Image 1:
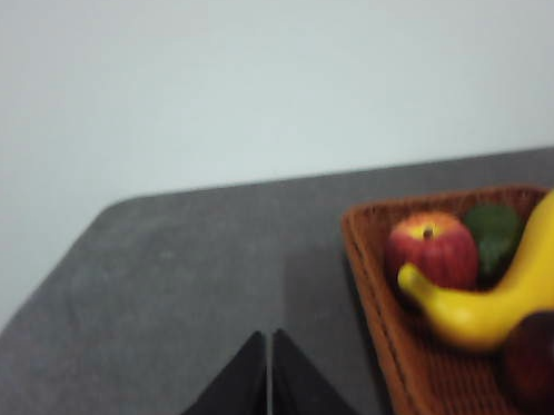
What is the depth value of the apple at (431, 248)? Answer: 14.2 inches
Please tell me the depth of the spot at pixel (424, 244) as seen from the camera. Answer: 14.4 inches
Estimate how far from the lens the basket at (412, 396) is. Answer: 9.9 inches
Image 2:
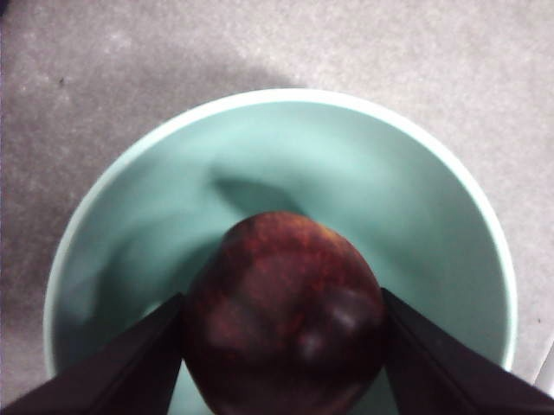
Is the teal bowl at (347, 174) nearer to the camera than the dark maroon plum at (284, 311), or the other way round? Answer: The dark maroon plum
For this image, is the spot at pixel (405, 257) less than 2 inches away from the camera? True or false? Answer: False
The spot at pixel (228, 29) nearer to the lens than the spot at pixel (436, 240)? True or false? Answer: False
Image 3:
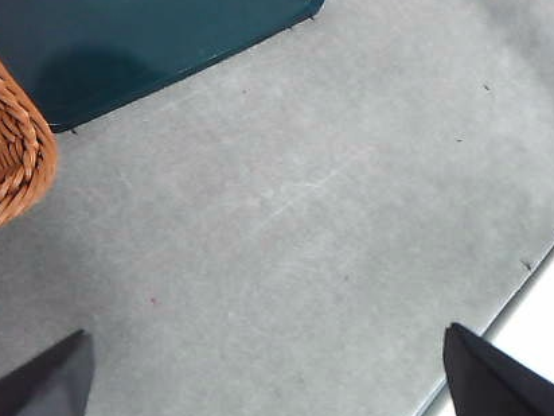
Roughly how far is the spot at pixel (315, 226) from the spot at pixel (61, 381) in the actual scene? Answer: 11.7 inches
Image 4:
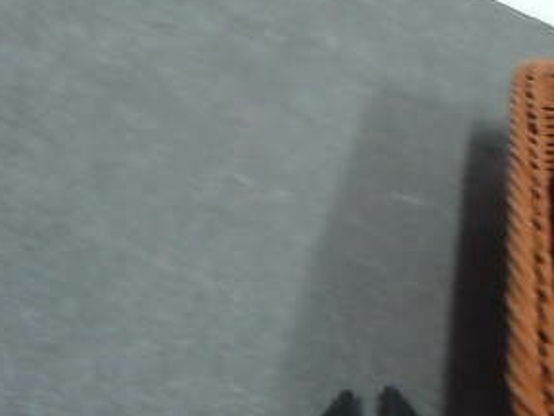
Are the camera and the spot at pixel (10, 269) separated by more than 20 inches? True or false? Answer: False
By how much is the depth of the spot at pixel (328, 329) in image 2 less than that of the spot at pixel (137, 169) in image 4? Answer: 10.2 inches
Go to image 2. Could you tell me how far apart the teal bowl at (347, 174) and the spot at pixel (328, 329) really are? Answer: 2.2 inches
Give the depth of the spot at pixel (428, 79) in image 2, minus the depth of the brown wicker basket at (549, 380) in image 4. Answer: -2.8 inches
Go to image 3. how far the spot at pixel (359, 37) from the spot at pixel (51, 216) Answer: 11.1 inches
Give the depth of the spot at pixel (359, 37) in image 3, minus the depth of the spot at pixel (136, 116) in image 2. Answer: 13.3 inches
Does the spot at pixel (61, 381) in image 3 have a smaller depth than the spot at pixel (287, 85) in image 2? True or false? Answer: True
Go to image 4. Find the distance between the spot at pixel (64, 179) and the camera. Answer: 13.1 inches
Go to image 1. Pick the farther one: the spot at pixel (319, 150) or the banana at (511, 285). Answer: The spot at pixel (319, 150)
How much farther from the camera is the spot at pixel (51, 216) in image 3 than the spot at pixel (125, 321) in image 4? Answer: 1.7 inches
